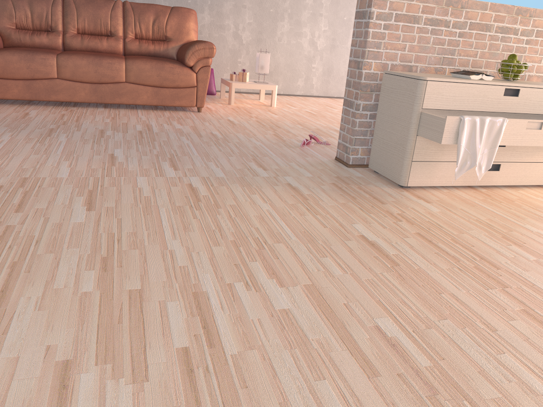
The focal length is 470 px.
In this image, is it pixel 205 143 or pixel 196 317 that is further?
pixel 205 143

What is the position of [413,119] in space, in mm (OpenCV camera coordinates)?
(758, -449, 2512)

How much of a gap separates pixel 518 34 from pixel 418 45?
0.74 metres

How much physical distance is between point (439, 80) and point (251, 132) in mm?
1702

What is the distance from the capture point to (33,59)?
394cm

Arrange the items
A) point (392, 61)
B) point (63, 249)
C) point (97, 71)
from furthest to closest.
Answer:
point (97, 71)
point (392, 61)
point (63, 249)

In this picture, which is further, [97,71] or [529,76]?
[97,71]

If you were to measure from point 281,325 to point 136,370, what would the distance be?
401 millimetres

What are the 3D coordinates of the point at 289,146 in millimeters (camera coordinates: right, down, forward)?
(134, -416, 3435)

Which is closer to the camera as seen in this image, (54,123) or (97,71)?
(54,123)

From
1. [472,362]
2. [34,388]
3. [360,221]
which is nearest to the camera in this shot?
[34,388]

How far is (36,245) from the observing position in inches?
63.1

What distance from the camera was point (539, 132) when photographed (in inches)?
98.6

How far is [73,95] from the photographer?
4.13 meters

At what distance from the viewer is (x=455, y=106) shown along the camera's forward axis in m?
2.54

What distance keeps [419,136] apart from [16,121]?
2.83m

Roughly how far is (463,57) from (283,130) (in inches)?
61.0

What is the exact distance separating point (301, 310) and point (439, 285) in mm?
526

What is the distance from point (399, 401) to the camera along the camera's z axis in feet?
3.43

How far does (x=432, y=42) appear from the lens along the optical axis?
2872 millimetres

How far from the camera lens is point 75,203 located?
2000mm

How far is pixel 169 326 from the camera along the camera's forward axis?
123 cm

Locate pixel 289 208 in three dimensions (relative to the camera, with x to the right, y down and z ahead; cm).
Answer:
(8, 2, 217)
